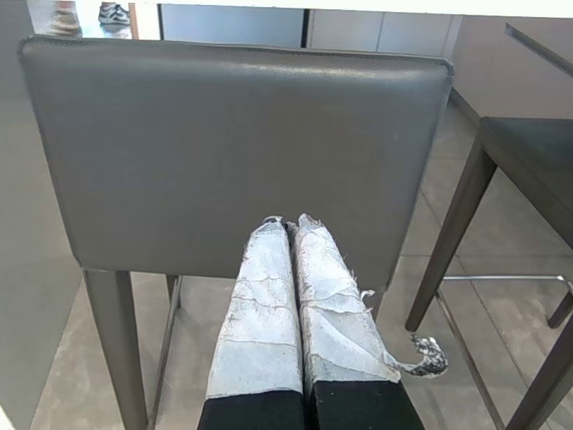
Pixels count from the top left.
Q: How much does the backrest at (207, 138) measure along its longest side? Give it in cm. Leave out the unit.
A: 35.2
